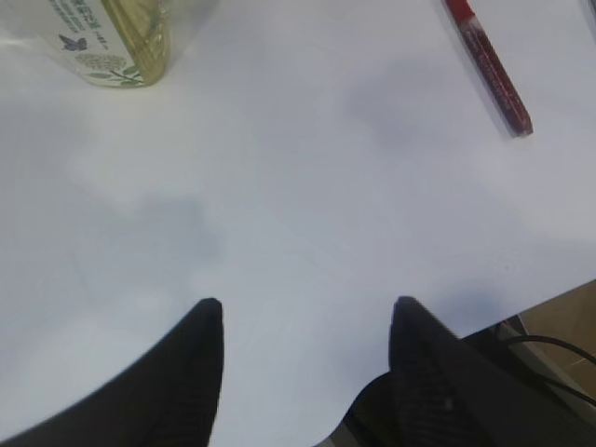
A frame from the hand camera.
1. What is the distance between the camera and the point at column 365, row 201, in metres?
It's roughly 0.336 metres from the lens.
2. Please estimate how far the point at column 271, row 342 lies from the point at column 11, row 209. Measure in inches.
It's about 7.7 inches.
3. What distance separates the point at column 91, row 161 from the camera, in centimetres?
31.7 centimetres.
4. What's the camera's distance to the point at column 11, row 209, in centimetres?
Close to 30.9 centimetres.
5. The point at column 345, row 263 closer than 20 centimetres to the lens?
No
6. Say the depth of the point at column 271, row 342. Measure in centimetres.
Roughly 32.0 centimetres from the viewpoint.
